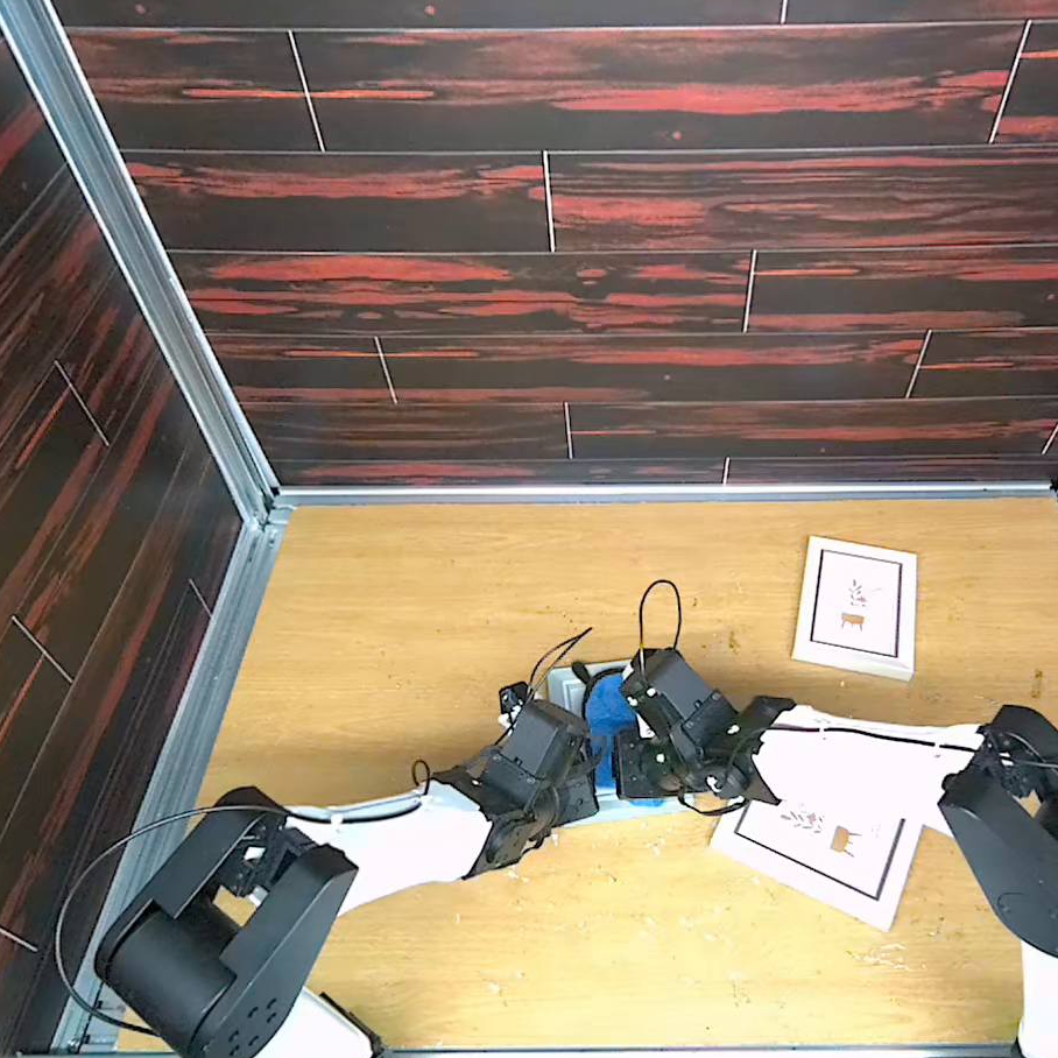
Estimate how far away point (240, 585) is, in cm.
118.3
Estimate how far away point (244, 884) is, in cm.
50.6
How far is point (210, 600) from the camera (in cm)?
114.7
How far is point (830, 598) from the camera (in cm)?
109.4
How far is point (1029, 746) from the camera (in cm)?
51.8
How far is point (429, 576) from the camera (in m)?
1.148
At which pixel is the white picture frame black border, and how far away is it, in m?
(854, 612), 1.091 m
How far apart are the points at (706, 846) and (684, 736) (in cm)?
23.3
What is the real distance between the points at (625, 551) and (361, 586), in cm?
35.7
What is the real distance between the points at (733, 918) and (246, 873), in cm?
51.4
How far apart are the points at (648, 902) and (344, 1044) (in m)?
0.343
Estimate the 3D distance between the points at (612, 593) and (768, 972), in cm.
49.3
